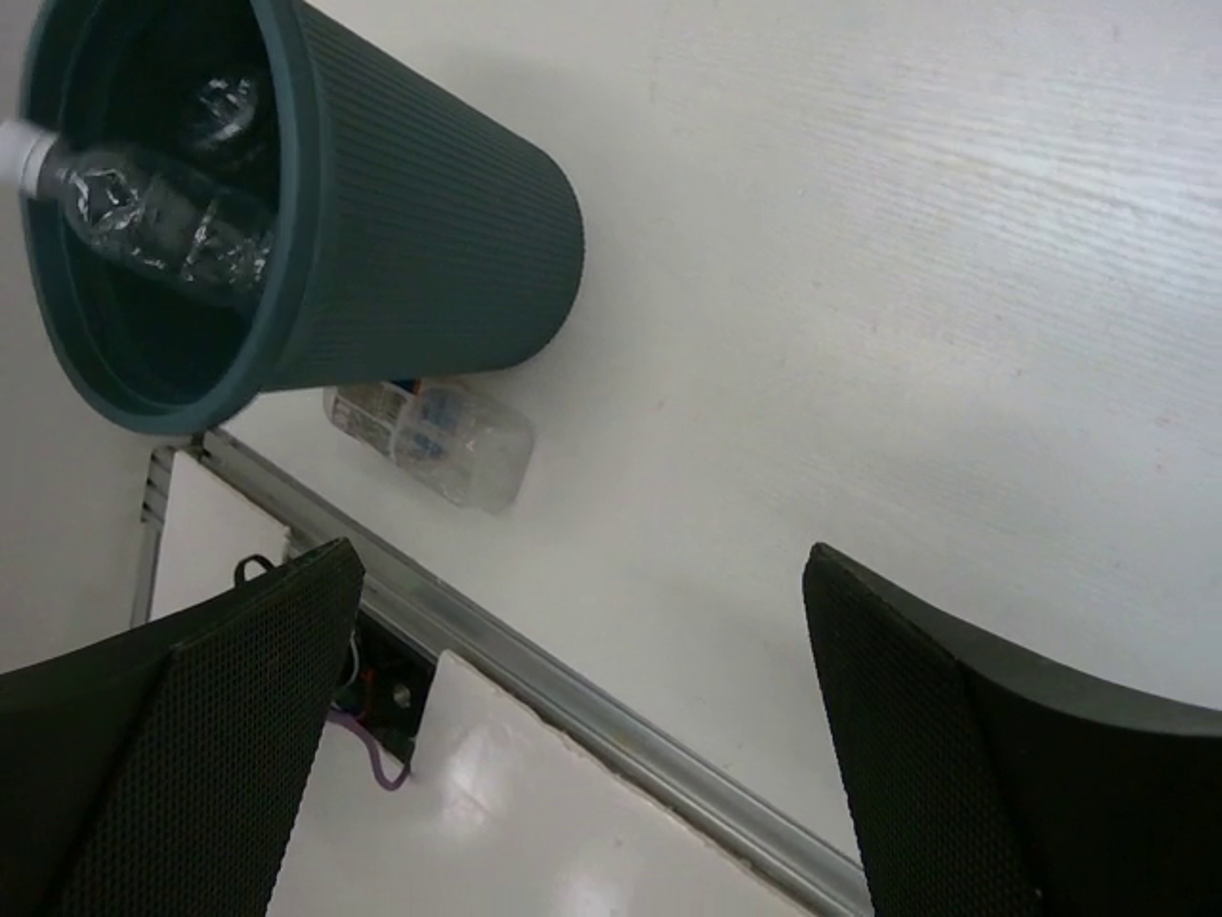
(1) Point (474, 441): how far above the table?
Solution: Relative to the table, the height of point (474, 441) is 0.036 metres.
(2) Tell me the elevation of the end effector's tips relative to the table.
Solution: The tool tip's height over the table is 0.310 metres.
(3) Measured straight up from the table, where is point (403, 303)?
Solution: Point (403, 303) is 0.166 metres above the table.
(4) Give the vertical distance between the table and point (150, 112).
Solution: Point (150, 112) is 0.195 metres above the table.
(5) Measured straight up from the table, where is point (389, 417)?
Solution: Relative to the table, the height of point (389, 417) is 0.063 metres.
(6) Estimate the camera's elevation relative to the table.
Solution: The lens's height over the table is 0.433 metres.
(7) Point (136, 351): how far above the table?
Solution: Relative to the table, the height of point (136, 351) is 0.214 metres.
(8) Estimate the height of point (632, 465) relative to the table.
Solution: Relative to the table, the height of point (632, 465) is 0.000 metres.
